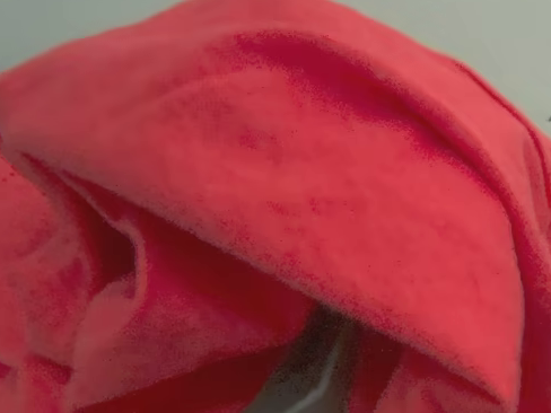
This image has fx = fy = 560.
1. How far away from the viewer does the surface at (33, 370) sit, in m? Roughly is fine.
That's 0.14 m.
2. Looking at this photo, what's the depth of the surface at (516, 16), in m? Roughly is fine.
I'd estimate 0.84 m.
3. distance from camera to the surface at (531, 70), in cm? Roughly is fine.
The surface at (531, 70) sits about 95 cm away.
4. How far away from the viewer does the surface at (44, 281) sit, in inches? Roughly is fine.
The surface at (44, 281) sits about 5 in away.
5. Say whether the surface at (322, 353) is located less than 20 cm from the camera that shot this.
yep
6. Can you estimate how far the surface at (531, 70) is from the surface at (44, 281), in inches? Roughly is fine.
Best guess: 39 in.
